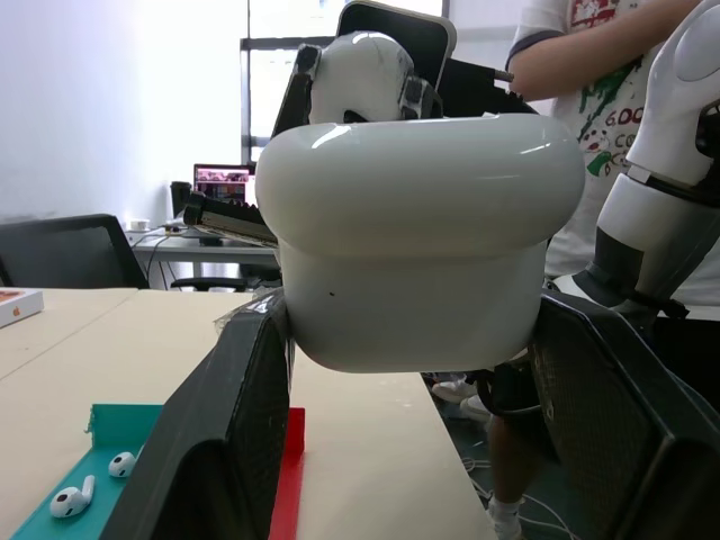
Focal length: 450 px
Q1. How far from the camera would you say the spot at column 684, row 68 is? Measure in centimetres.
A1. about 23.4 centimetres

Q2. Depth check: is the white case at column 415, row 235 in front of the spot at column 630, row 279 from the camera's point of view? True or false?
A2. true

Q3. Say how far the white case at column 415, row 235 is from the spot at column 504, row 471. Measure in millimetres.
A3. about 978 millimetres

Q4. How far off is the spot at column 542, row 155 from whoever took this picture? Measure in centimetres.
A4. about 6.8 centimetres

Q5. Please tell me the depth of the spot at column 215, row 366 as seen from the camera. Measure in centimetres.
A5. about 6.8 centimetres

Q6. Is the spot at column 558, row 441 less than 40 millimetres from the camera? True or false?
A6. false

